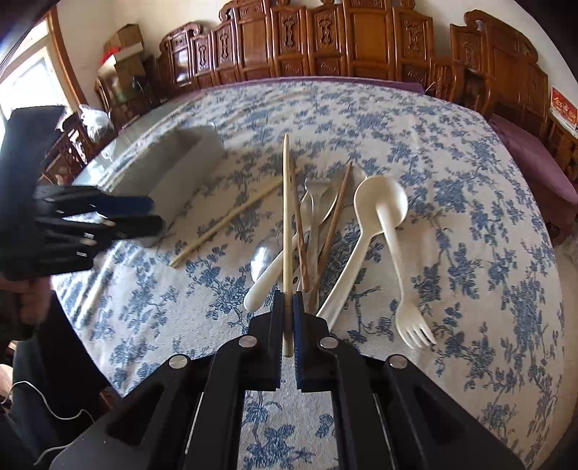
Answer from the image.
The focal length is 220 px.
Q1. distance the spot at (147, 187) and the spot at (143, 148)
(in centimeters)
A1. 26.0 cm

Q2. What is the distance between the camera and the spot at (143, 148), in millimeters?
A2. 466 mm

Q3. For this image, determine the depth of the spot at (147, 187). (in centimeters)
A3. 32.0 cm

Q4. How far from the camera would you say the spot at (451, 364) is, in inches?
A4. 4.7 in

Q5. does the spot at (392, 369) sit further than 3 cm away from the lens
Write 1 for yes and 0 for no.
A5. 1

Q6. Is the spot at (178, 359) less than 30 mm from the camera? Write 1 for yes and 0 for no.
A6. 0

